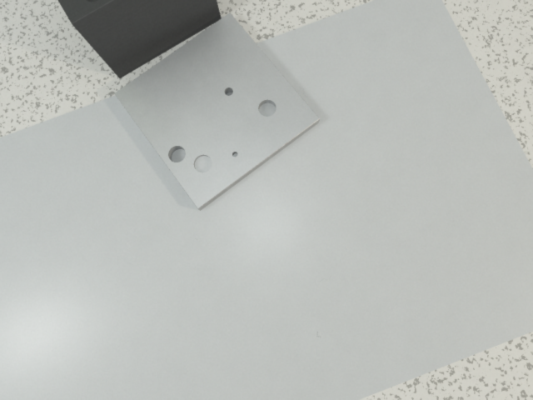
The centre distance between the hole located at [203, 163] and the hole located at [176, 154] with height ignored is 2 centimeters.
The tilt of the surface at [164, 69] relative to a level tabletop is 0°.
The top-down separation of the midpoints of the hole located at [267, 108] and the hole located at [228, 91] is 4 centimeters.
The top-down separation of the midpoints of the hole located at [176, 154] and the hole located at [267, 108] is 8 centimeters.
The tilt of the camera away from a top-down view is 11°.
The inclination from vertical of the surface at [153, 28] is 0°.
